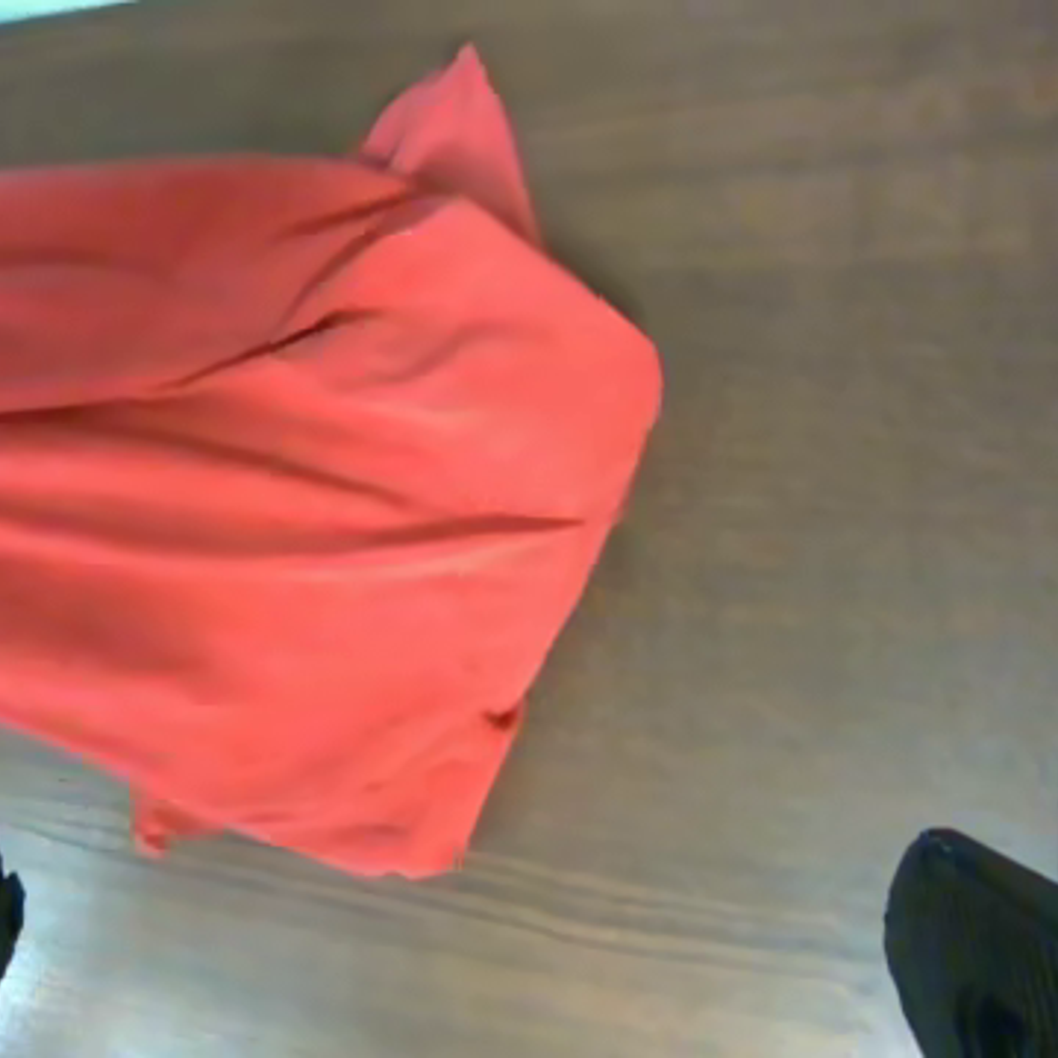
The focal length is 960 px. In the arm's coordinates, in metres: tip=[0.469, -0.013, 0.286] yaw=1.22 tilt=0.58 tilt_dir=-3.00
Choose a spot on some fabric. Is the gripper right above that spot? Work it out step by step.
Fabric: at (271, 383)
Where the gripper would land: (674, 667)
Gap right in the image ≈ -0.151 m
Gap up in the image ≈ 0.111 m
Image right, in the arm's axes = (cos(yaw), sin(yaw)) = (cos(1.22), sin(1.22)) = (0.344, 0.939)
Image up, in the arm's axes = (-sin(yaw), cos(yaw)) = (-0.939, 0.344)
Move = gap right × image right + gap up × image up = -0.151 × (0.344, 0.939) + 0.111 × (-0.939, 0.344) = (-0.156, -0.104) m
Target = tip + move = (0.469, -0.013) + (-0.156, -0.104) = (0.313, -0.117) m
Distance to move = √((-0.156)² + (-0.104)²) = 0.187 m
Lined up (within 0.02 m)? 0.187 ≥ 0.02, so no
